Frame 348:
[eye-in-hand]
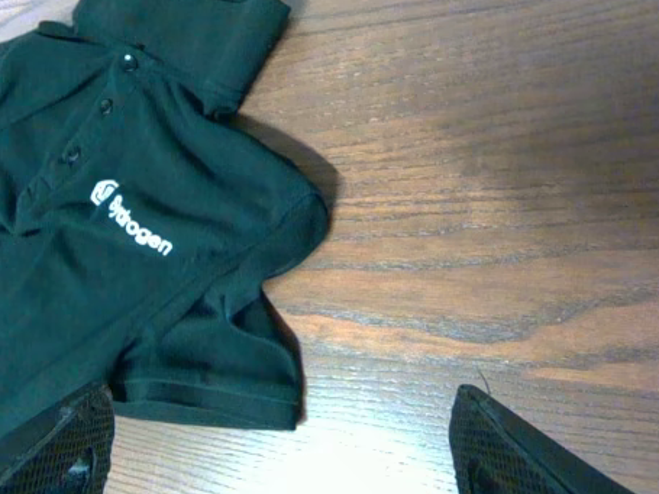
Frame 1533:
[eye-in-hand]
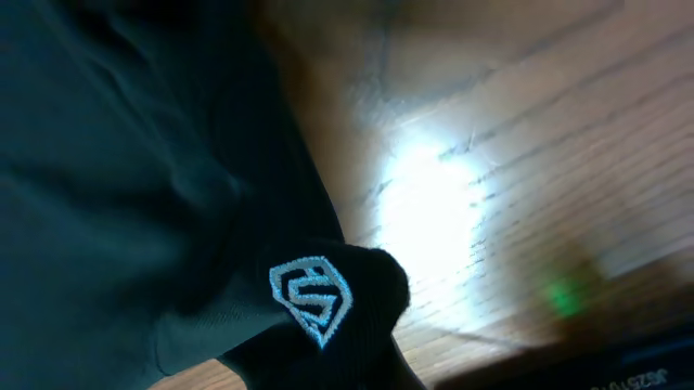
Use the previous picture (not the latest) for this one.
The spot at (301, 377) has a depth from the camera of 0.264 metres.
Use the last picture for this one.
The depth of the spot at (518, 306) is 0.177 metres.
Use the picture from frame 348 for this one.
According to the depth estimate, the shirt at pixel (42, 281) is 0.342 metres from the camera.
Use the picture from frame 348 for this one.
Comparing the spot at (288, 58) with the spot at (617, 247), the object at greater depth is the spot at (288, 58).
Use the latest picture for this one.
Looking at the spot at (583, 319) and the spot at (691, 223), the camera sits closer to the spot at (691, 223).
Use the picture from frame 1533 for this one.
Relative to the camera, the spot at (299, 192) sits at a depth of 0.156 metres.
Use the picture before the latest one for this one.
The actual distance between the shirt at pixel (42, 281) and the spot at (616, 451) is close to 0.372 metres.
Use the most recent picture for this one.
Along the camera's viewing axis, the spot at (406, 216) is 0.164 metres out.
